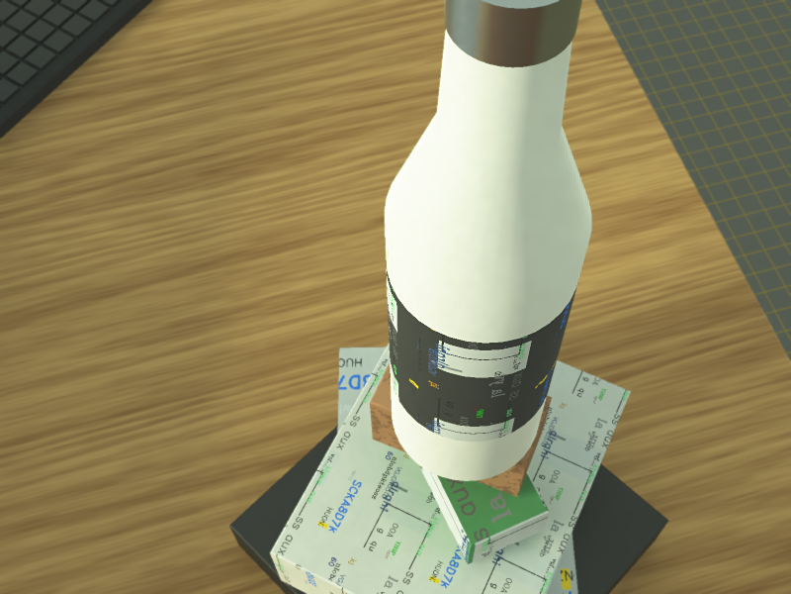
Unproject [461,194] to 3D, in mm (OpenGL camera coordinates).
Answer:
(17, 26, -257)

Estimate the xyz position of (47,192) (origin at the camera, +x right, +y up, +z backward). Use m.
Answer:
(-0.238, 0.071, -0.692)

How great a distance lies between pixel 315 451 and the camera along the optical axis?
554mm

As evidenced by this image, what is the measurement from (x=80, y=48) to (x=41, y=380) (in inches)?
10.40

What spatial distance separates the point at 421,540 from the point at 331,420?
0.536 ft

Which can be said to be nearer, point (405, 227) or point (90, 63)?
point (405, 227)

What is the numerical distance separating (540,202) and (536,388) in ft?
0.326

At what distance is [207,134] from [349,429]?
1.039ft

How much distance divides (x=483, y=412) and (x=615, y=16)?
4.704 ft

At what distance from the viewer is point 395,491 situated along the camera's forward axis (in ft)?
1.520

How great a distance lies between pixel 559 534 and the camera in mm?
452

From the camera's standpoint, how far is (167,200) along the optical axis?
0.687m

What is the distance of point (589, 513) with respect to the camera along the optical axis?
0.535m

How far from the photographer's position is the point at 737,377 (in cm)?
61.4

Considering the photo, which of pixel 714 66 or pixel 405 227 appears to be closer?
pixel 405 227

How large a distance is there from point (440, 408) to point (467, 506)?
104 mm

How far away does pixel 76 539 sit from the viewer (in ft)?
1.864

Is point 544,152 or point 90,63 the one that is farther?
point 90,63

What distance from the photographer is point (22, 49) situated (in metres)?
0.737

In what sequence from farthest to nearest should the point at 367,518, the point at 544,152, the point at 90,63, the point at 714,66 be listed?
the point at 714,66 → the point at 90,63 → the point at 367,518 → the point at 544,152

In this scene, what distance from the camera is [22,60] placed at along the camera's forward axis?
735 millimetres

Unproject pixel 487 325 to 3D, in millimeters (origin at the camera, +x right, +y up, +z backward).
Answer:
(26, -8, -288)

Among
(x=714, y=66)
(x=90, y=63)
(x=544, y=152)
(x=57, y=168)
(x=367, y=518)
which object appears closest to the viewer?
(x=544, y=152)
